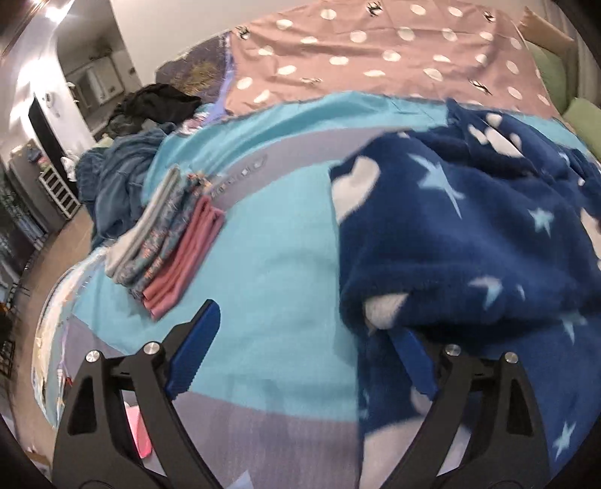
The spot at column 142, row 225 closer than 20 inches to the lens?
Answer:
Yes
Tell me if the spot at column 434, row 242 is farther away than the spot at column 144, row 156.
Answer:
No
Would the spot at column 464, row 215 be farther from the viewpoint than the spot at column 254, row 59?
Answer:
No
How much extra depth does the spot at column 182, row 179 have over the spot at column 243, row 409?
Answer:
My estimate is 7.4 inches.
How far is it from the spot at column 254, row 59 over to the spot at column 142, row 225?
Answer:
It's about 34.3 inches.
